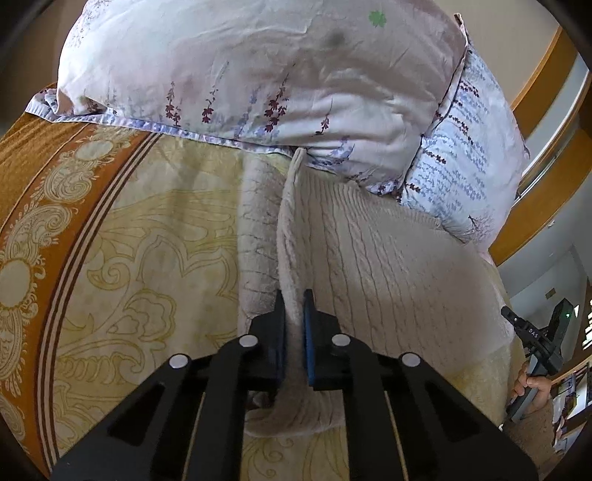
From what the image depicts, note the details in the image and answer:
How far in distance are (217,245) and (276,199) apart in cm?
5.6

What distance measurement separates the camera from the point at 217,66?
5.73 inches

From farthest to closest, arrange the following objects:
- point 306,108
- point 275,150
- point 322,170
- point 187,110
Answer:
point 322,170 → point 275,150 → point 306,108 → point 187,110

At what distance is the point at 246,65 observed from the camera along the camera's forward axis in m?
0.152

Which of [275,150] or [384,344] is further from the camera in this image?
[275,150]

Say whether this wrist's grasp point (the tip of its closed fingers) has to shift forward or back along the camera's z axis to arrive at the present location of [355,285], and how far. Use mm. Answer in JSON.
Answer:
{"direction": "forward", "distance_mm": 35}

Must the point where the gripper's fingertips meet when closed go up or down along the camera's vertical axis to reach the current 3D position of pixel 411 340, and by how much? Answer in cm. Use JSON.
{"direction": "down", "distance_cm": 4.6}

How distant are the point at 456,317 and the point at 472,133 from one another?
31.0 centimetres

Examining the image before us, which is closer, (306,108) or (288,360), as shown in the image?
(288,360)

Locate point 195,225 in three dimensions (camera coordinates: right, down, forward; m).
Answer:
(-0.073, -0.011, 0.156)

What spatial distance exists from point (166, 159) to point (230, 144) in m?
0.076

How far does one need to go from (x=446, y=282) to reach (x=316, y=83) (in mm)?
269

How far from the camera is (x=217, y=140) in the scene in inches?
8.76

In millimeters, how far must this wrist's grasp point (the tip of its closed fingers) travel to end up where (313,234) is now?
68

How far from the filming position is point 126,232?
124 mm

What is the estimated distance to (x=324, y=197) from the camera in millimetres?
227

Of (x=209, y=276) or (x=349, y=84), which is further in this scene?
(x=349, y=84)

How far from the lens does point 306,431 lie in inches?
3.42

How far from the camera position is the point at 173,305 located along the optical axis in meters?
0.115

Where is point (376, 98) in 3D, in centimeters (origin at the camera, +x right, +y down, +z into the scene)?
(9.7, -17.0, 21.9)

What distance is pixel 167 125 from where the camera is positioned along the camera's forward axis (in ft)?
0.628

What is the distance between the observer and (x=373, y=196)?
30.0 cm

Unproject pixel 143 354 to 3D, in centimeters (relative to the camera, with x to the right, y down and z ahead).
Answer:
(-8.0, 6.0, 9.0)

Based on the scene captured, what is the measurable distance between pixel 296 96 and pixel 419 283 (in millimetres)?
225

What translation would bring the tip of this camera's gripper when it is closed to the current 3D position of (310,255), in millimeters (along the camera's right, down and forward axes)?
(12, -25, 34)

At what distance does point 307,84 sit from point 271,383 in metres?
0.237

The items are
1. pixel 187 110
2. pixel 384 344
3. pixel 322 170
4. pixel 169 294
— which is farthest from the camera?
pixel 322 170
